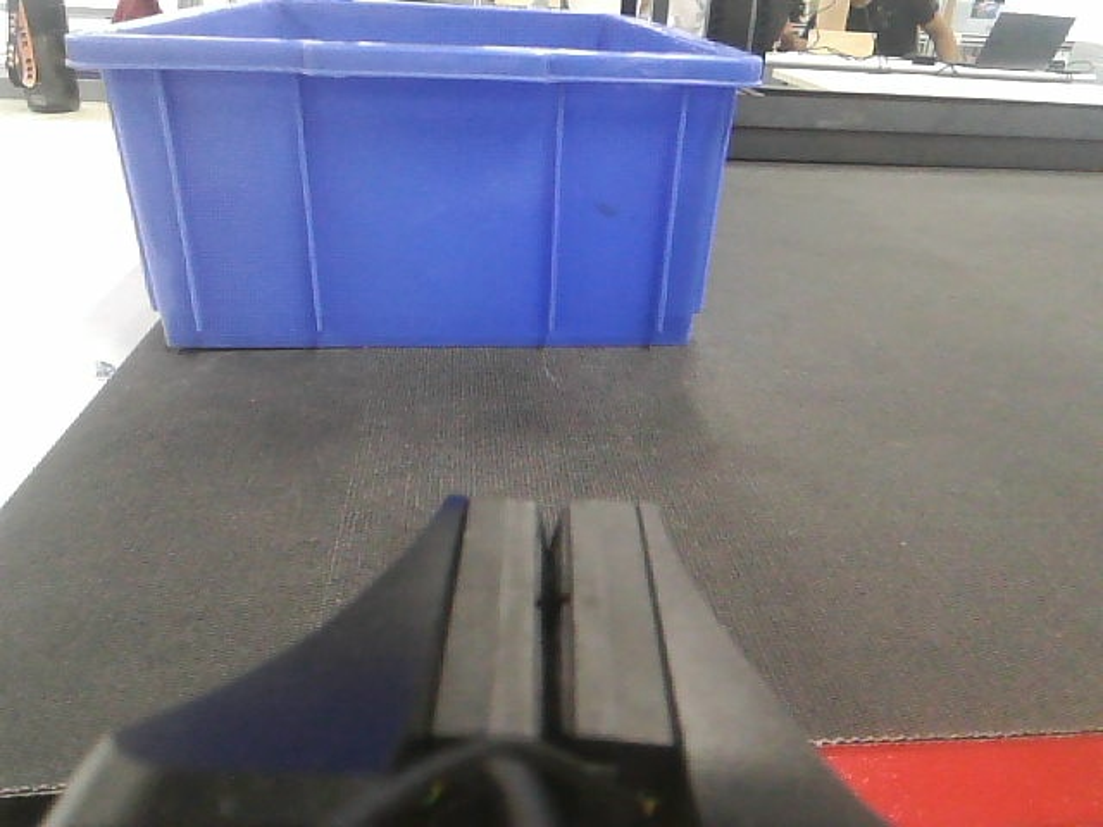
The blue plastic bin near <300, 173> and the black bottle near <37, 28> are 30.5 inches apart.
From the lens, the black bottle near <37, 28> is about 39.1 inches away.
